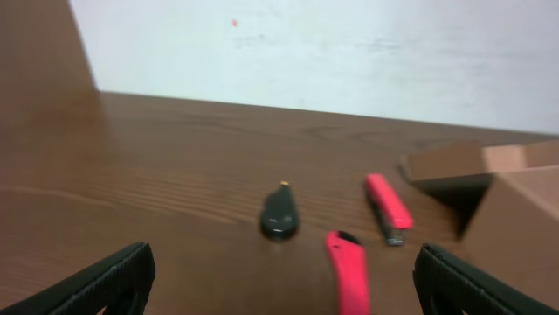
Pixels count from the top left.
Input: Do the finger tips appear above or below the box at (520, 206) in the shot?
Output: below
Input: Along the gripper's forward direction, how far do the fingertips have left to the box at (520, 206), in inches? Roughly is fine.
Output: 5 in
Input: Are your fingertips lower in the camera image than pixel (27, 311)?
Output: no
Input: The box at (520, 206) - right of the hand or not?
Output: yes
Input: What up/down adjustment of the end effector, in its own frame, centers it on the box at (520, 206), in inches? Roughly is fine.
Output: down by 3 in
